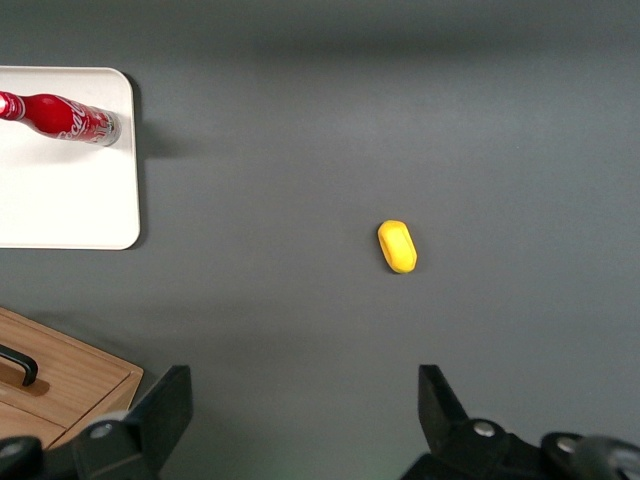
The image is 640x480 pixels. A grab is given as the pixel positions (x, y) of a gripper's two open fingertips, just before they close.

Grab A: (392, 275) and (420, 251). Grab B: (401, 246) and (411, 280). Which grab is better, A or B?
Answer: A

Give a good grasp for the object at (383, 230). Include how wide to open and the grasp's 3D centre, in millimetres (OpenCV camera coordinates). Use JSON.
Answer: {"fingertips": [[376, 253], [415, 237]], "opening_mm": 63, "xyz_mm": [106, 7, 578]}

